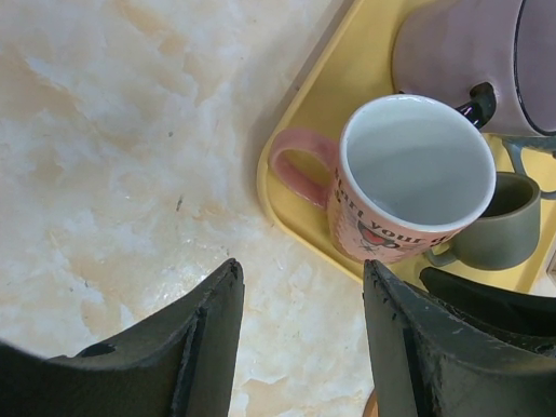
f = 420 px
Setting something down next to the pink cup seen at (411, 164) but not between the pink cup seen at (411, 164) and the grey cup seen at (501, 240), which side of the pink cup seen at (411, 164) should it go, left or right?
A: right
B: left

B

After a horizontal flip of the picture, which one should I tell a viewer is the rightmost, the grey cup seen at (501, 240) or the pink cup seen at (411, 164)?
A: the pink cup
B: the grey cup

A

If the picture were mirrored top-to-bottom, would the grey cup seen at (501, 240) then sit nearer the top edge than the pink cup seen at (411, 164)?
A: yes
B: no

A

